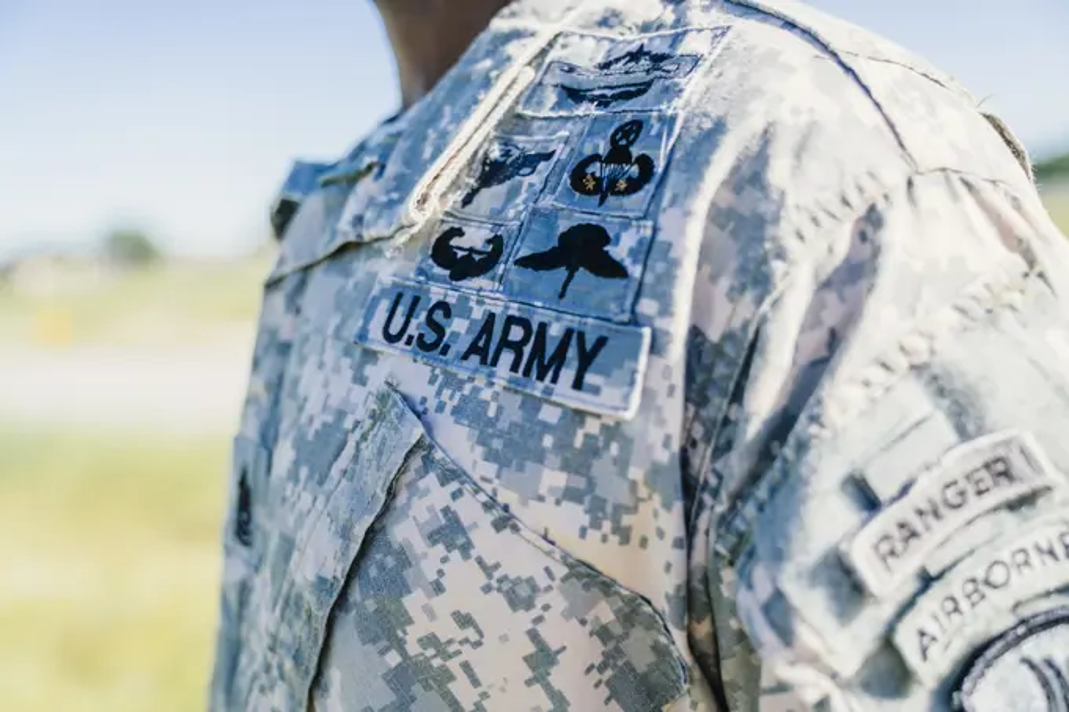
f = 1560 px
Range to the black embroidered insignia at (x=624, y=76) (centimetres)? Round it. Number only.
67
